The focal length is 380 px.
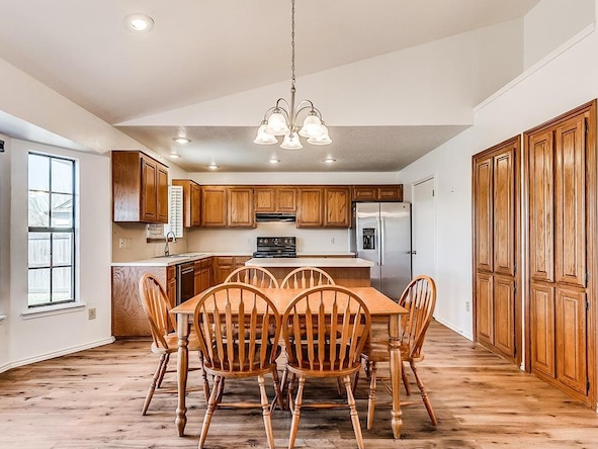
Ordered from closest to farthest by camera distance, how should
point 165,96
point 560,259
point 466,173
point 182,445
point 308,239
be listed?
point 182,445, point 560,259, point 165,96, point 466,173, point 308,239

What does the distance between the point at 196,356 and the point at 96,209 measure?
1.84 metres

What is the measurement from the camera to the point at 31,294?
3.42 meters

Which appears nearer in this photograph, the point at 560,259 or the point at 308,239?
the point at 560,259

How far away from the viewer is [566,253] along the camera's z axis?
2.71m

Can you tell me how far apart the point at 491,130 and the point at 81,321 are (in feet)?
14.6

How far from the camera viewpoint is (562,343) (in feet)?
9.07

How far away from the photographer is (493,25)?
3867 millimetres

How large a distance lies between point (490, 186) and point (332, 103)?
176 cm

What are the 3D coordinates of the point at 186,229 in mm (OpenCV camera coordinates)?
(-2037, 83, 6836)

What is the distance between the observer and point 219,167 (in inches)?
249

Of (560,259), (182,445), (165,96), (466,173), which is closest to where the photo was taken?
(182,445)

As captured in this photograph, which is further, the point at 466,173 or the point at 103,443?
the point at 466,173

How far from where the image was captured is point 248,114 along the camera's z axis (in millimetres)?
3882

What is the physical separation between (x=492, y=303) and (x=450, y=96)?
2.12 m

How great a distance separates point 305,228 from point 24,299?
4.40m

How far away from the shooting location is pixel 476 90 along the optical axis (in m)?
3.93

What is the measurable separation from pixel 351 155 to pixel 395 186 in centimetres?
156

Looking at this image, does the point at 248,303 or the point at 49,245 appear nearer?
the point at 248,303

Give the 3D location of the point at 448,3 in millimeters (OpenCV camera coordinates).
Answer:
(1232, -1819, 3156)

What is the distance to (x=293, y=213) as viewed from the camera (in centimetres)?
666

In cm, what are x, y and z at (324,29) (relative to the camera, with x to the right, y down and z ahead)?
(21, -161, 315)

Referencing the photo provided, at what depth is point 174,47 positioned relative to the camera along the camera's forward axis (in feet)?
9.35
